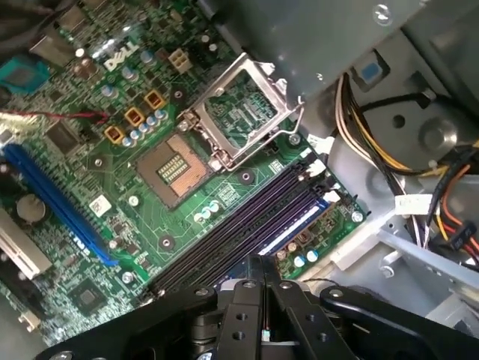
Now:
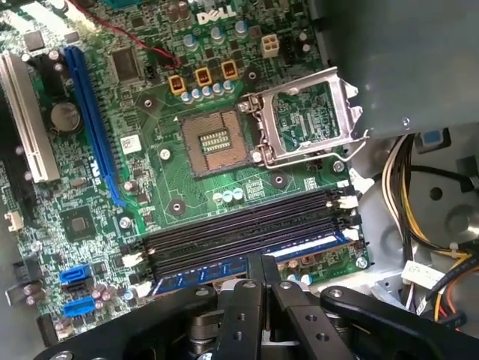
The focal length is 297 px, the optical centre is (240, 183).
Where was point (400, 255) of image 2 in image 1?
[391, 193]
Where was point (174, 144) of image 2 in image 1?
[138, 187]
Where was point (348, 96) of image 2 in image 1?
[268, 74]
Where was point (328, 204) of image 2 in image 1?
[300, 178]
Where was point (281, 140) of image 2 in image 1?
[231, 140]
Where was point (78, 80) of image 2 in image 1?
[26, 171]
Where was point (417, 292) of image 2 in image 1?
[420, 220]
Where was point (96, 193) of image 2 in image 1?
[90, 262]
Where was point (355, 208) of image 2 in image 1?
[327, 170]
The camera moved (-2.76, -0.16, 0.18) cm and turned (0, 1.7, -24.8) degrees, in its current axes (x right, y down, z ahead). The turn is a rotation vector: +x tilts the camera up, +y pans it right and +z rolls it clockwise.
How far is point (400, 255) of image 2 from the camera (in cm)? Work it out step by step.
Same point in image 1: (391, 193)
Lens distortion: small
Without the rotation = (391, 193) rotated by (0, -1.7, 24.8) degrees = (363, 253)
Disparity in x = 363 - 400 = -37 px
Pixels from centre = 363 - 240 = 123 px
Depth = (focal length * move right - pixels from centre * move ahead) / disparity = (297 * (-2.76) - 123 * 0.18) / (-37) = (-819.72 - 22.14) / (-37) = -841.86 / (-37) = 22.8 cm
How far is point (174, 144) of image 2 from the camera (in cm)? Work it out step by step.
Same point in image 1: (138, 187)
Lens distortion: small
Without the rotation = (138, 187) rotated by (0, -1.7, 24.8) degrees = (136, 142)
Disparity in x = 136 - 174 = -38 px
Pixels from centre = 136 - 240 = -104 px
Depth = (focal length * move right - pixels from centre * move ahead) / disparity = (297 * (-2.76) - (-104) * 0.18) / (-38) = (-819.72 - (-18.72)) / (-38) = -801 / (-38) = 21.1 cm
